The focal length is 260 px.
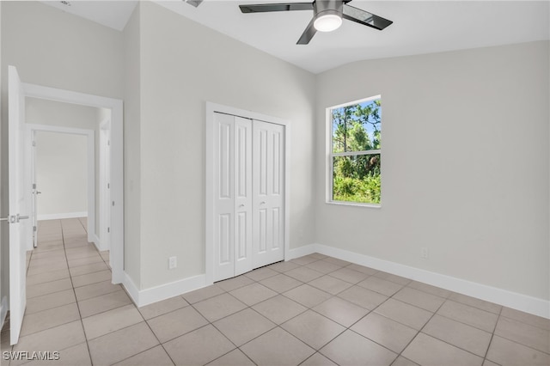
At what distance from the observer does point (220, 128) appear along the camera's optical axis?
317cm

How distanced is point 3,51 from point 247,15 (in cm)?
229

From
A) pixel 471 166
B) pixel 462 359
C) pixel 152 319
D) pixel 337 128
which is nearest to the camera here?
pixel 462 359

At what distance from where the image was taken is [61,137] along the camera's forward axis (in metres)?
7.90

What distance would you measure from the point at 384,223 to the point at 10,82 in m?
4.03

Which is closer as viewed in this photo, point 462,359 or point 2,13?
point 462,359

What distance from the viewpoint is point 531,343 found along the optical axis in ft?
6.65

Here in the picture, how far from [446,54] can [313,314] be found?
125 inches

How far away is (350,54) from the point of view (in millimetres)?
3521

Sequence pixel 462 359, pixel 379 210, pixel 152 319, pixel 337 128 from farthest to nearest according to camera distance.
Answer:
pixel 337 128 > pixel 379 210 > pixel 152 319 > pixel 462 359

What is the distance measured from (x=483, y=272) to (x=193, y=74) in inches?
151

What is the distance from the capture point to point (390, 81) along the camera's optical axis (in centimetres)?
342

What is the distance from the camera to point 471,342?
203 cm

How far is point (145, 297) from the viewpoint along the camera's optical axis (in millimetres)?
2582

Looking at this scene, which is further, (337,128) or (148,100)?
(337,128)

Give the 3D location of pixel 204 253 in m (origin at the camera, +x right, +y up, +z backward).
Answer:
(-0.83, -0.83, -3.03)

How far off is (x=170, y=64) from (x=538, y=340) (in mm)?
4113

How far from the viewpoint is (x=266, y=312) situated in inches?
96.7

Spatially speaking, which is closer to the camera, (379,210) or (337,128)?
(379,210)

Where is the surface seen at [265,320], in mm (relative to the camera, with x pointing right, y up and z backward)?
(-81, -1226, -2326)

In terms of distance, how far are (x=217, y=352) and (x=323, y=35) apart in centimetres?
333

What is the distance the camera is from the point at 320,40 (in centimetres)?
320

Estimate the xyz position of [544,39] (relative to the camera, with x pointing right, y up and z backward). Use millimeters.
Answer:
(2512, 1342, -2424)
